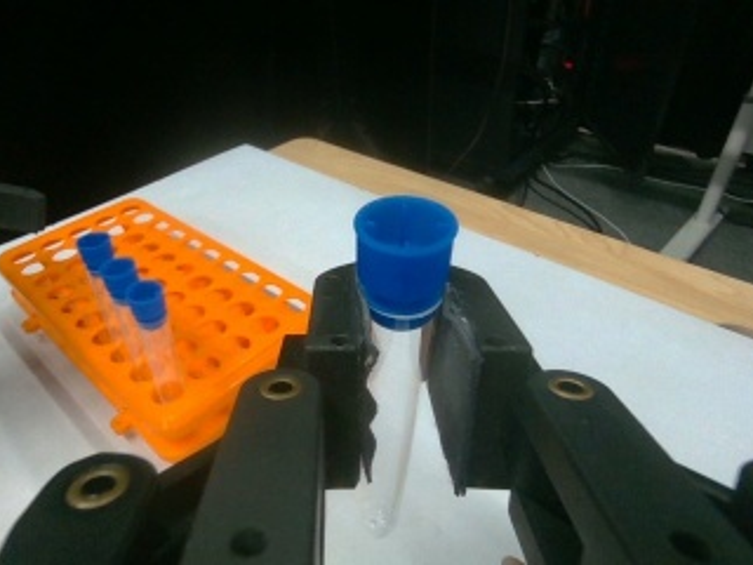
Would a block dropped immediately to the image-left of the blue cap seen at [403, 224] crowd the space between the blue cap seen at [403, 224] and the blue-capped test tube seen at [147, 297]?
Answer: yes
If the photo were mistakenly rotated 180 degrees and then flipped left-to-right, which side of centre would the orange tube rack seen at [236, 307] be on, left or right?
Answer: left
With the origin at the blue cap seen at [403, 224] and x increasing to the right in the image, is the blue-capped test tube's x coordinate negative or positive?
Answer: negative
In 'the blue-capped test tube is ___ the camera than the blue cap seen at [403, 224]', which phrase, farther from or closer to, would make the sentence wrong?
Answer: closer to
